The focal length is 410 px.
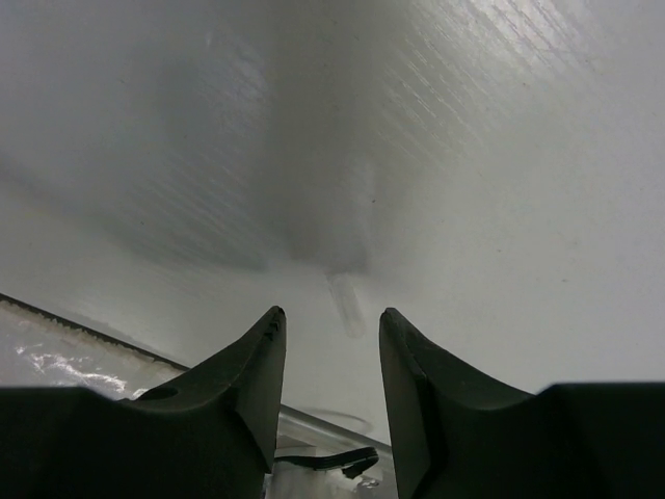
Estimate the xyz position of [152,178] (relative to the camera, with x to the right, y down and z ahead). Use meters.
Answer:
(-0.061, -0.024, 0.133)

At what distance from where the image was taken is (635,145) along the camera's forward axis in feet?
0.403

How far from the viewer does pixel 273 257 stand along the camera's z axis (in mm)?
158

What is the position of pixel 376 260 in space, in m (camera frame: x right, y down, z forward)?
(0.015, 0.003, 0.158)

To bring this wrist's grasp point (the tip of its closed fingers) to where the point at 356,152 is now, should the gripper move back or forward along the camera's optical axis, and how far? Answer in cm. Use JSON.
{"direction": "back", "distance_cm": 2.3}

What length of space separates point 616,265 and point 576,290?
0.059 feet

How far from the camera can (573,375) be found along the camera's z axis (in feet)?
0.705

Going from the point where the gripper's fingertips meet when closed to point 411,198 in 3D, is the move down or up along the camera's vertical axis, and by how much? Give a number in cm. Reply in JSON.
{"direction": "up", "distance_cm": 4.2}

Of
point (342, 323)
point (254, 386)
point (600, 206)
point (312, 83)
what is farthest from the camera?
point (342, 323)

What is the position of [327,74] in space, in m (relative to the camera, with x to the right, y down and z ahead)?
(-0.003, -0.048, 0.110)

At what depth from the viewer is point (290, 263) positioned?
6.29 inches

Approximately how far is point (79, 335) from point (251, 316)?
0.087 metres

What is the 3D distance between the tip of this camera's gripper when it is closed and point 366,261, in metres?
0.026

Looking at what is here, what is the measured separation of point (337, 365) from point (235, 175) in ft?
0.391

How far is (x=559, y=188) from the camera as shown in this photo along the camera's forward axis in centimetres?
13.4

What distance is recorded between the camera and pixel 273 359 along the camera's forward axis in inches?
4.49

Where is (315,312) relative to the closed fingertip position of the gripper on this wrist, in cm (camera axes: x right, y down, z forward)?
(-0.8, 0.3, 3.2)

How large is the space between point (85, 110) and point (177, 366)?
140mm

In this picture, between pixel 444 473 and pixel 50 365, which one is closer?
pixel 444 473

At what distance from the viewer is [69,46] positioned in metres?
0.106

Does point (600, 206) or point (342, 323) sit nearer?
point (600, 206)

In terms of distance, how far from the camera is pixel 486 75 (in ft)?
0.359

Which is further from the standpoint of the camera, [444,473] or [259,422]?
[259,422]

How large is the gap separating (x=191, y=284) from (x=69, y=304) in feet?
0.200

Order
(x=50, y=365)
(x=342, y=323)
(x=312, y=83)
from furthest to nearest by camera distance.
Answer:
1. (x=50, y=365)
2. (x=342, y=323)
3. (x=312, y=83)

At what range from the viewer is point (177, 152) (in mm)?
127

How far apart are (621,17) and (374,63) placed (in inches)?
2.40
